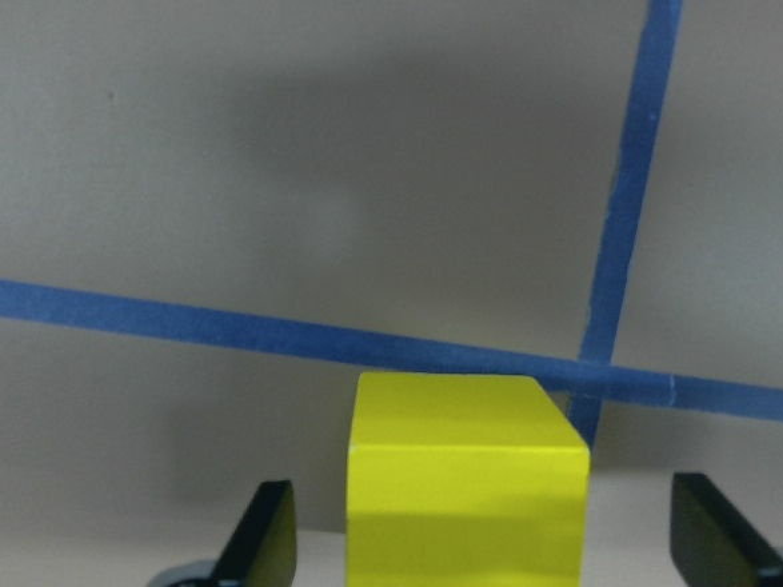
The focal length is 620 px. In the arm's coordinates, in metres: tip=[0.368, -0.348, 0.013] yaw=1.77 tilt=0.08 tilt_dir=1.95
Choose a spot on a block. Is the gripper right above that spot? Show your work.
Block: pixel (466, 479)
Going straight down, the gripper lands at: (478, 491)
Offset right in the picture ≈ -0.007 m
Offset up in the picture ≈ 0.020 m
Picture right, in the arm's axes = (cos(yaw), sin(yaw)) = (cos(1.77), sin(1.77)) = (-0.198, 0.980)
Picture up, in the arm's axes = (-sin(yaw), cos(yaw)) = (-0.980, -0.198)
Move = offset right · picture right + offset up · picture up = -0.007 · (-0.198, 0.980) + 0.020 · (-0.980, -0.198) = (-0.018, -0.011) m
New position = tip + move = (0.368, -0.348) + (-0.018, -0.011) = (0.350, -0.359) m
Length of the move = √((-0.018)² + (-0.011)²) = 0.021 m
Lined up (within 0.02 m)? 0.021 ≥ 0.02, so no
